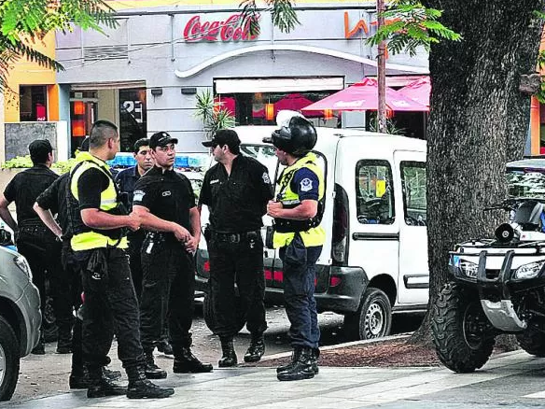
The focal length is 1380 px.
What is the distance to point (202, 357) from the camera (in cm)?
1259

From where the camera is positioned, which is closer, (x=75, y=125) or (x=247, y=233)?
(x=247, y=233)

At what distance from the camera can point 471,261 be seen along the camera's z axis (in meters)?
9.63

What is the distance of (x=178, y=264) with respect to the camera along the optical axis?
10837 millimetres

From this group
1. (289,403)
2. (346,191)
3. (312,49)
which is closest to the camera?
(289,403)

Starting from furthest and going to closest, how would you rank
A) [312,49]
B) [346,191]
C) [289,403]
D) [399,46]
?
[312,49], [346,191], [399,46], [289,403]

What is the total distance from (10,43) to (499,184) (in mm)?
5063

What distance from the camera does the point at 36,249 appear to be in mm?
12612

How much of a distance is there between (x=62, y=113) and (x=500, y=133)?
29.1 m

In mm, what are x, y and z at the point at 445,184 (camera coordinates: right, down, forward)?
(1405, -163, 11204)

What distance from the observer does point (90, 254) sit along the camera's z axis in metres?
9.45

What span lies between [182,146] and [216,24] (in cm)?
348

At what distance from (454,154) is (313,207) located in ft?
4.96

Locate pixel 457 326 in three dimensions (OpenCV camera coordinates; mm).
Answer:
(1317, 866, 9825)

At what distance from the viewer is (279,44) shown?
36310mm

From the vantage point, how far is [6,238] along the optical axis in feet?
41.3

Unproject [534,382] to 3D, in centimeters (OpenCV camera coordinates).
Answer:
(178, 121, 940)

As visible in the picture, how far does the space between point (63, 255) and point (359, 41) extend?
25759 millimetres

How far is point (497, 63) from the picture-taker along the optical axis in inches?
432

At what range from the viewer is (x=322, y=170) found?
1050cm

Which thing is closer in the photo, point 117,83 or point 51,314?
point 51,314

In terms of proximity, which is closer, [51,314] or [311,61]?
[51,314]

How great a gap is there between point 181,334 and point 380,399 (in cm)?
248
